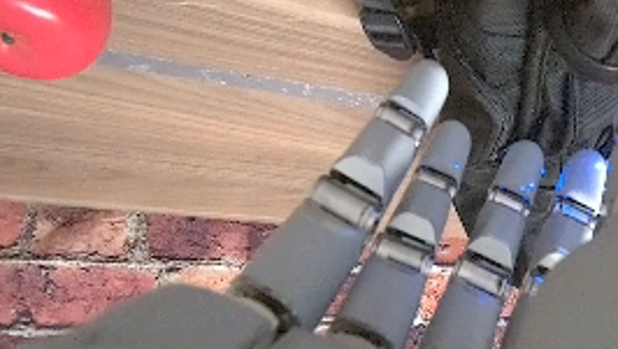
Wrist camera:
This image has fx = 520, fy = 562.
The range from the camera to the surface at (261, 159) is 560 millimetres.
The camera depth at the surface at (593, 52) is 219 millimetres.
In this image, the depth of the surface at (461, 1) is roughly 266 millimetres.
Of the surface at (514, 91) and the surface at (391, 1), the one with the larger depth is the surface at (391, 1).
The distance of the surface at (261, 159) from the surface at (461, 1) is about 325 millimetres.
